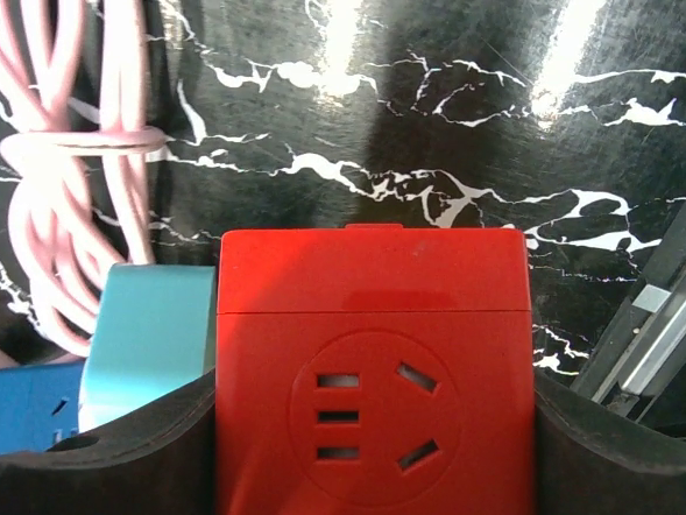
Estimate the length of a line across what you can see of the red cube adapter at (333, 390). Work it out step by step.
Actual size ≈ 5.8 cm
Opposite edges: (216, 392), (532, 389)
Apparent size = √((532 − 216)² + (392 − 389)²) = 316 px
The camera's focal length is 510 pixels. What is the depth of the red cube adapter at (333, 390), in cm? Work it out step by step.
Depth = focal length × actual size / apparent size = 510 × 5.8 / 316 = 9.4 cm
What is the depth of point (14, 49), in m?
0.17
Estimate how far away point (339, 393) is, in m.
0.09
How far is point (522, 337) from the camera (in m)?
0.10
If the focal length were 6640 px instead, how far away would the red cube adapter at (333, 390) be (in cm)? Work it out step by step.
Depth = focal length × actual size / apparent size = 6640 × 5.8 / 316 = 121.9 cm
